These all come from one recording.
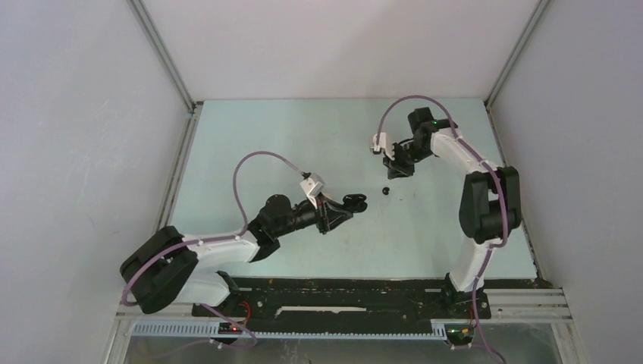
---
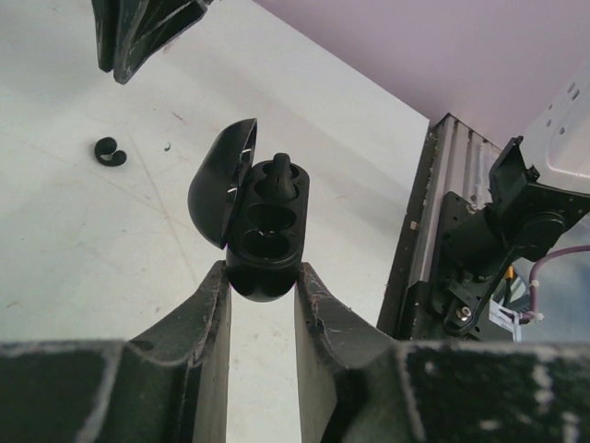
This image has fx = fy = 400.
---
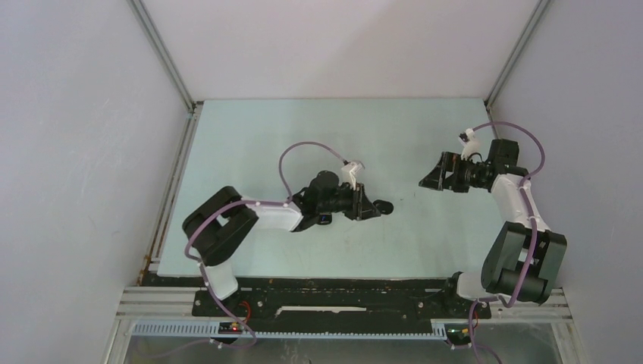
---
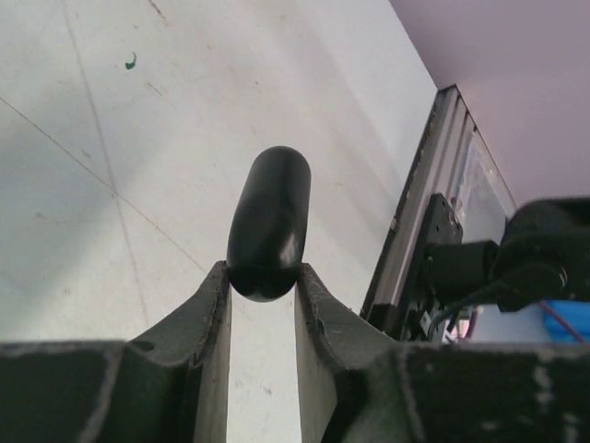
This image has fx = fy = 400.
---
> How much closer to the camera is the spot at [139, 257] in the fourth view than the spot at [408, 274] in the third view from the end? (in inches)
9.0
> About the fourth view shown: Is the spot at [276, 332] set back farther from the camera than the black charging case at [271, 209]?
Yes.
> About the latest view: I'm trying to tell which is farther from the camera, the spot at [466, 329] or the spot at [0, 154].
spot at [466, 329]
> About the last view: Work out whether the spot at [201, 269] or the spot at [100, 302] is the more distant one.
spot at [201, 269]
